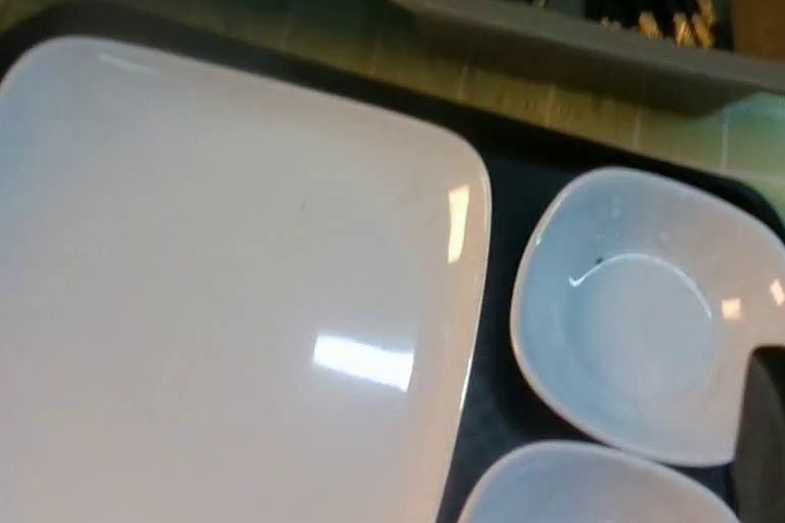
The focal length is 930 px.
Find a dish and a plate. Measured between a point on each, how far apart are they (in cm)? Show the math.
Dish: pixel (652, 309), depth ≈ 44.9 cm
Plate: pixel (149, 298), depth ≈ 41.8 cm
Gap in the image plane ≈ 23.2 cm
Depth gap = 44.9 - 41.8 = 3.1 cm
Straight-line distance = √(gap in the image plane² + depth gap²) = √(23.2² + 3.1²) = 23.4 cm
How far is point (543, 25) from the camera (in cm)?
40.0
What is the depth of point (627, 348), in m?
0.44
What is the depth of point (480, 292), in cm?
43.6
